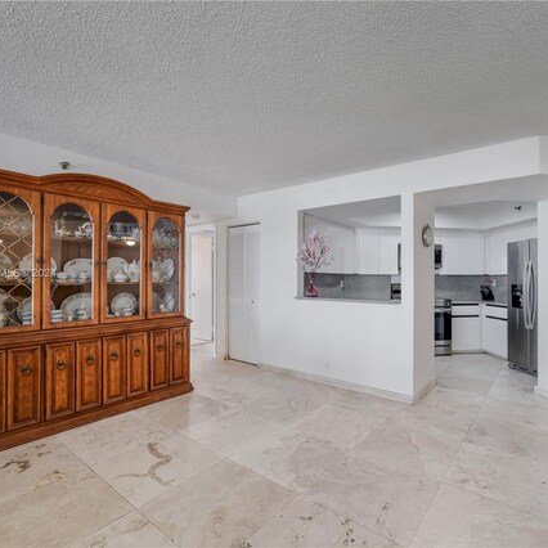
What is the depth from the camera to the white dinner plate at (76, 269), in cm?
285.0
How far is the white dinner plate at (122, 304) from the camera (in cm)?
310.9
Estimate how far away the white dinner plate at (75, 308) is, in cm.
285.4
